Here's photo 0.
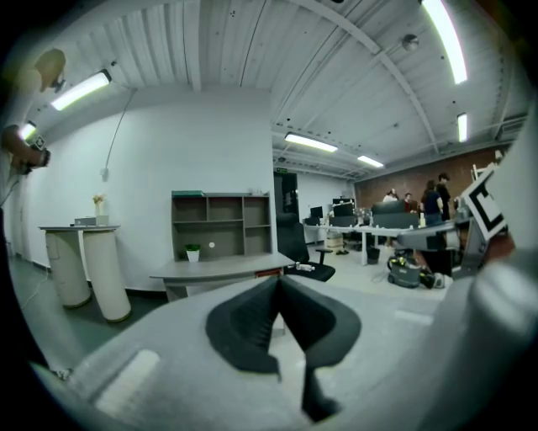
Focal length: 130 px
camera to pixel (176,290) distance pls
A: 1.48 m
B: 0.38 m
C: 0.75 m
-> C
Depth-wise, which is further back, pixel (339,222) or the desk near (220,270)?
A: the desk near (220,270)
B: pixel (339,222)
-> B
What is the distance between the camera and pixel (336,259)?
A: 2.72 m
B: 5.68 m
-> A
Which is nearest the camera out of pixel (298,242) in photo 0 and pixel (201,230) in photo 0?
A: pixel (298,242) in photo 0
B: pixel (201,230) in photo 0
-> B
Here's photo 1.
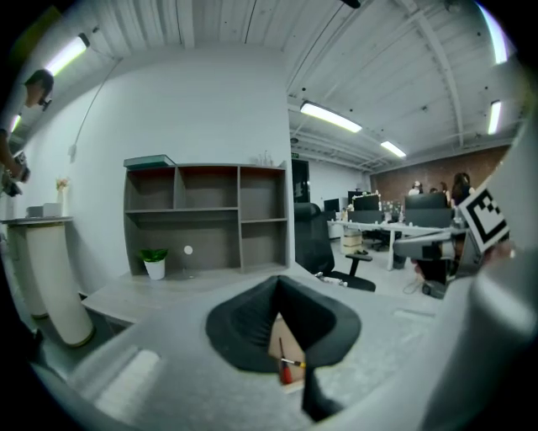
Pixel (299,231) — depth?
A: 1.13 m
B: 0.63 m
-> A
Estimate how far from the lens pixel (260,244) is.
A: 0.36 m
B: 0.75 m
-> B
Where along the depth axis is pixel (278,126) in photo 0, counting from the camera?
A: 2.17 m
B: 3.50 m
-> A
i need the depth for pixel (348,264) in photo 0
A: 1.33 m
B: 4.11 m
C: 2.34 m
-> C
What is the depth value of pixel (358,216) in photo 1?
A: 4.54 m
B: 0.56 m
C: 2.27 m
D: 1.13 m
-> C
